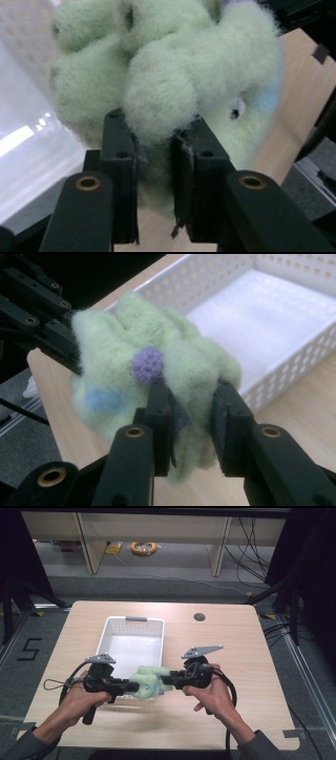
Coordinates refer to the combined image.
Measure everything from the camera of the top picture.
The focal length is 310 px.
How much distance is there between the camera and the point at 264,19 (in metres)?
0.11

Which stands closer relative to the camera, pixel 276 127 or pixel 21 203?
pixel 21 203

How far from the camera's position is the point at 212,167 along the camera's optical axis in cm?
7.5

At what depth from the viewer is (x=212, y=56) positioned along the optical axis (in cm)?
9.1

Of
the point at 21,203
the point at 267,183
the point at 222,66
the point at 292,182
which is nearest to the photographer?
the point at 267,183

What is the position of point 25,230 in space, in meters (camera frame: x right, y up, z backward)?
(-0.030, -0.022, -0.064)

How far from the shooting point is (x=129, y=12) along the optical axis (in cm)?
9.6

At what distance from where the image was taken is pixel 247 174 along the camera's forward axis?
0.07 m

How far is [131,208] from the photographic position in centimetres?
7.9

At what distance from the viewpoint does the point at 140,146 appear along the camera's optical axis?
3.45 inches

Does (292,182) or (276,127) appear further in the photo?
(292,182)

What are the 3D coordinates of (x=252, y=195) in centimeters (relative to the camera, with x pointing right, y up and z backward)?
(1.7, -1.4, -6.7)

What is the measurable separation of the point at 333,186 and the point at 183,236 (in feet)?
4.51

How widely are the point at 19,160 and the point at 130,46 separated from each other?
0.16m

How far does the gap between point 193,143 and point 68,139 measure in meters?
0.18

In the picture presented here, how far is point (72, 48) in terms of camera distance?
0.11 meters

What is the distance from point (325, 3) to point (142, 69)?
10.0 cm
